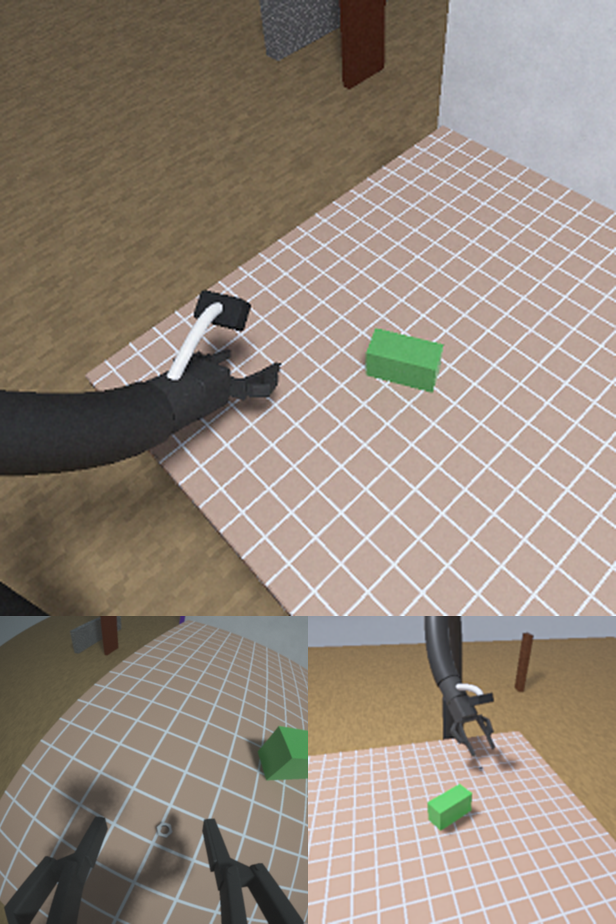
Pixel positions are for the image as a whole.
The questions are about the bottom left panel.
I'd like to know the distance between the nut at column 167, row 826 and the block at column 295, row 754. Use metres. 0.149
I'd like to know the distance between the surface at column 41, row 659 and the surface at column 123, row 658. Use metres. 1.113
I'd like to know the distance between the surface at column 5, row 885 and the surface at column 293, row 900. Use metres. 0.319
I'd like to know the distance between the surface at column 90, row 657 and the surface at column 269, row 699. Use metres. 1.963
